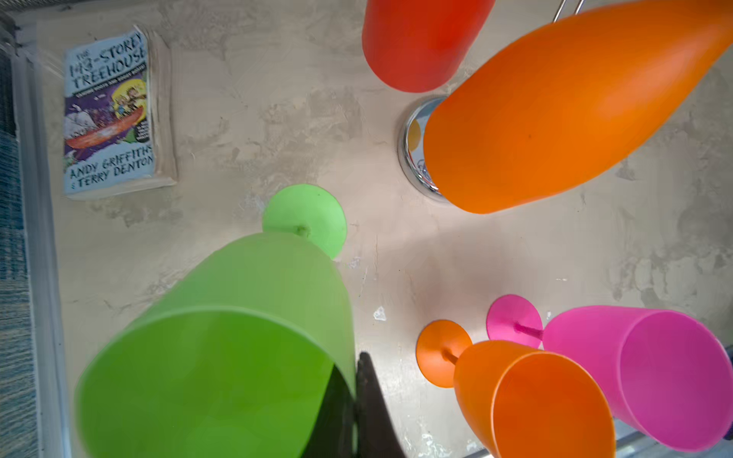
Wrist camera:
the spot at [353, 432] further from lens than the spot at [52, 312]
Write 1 for yes and 0 for no. 0
Estimate how far from the lens the spot at [492, 371] is. Round it. About 18 cm.
How far does the spot at [583, 444] lie from the point of view of this shot? Round it. Approximately 18 cm.
Distance of the spot at [483, 358] from the lens? Round it. Somewhere near 20 cm.
Say how far the spot at [583, 444] is from the spot at [492, 371]. Round it. That's roughly 8 cm.
Estimate the distance from the camera to the spot at [401, 276]. Round it. The spot at [401, 276] sits about 34 cm away.
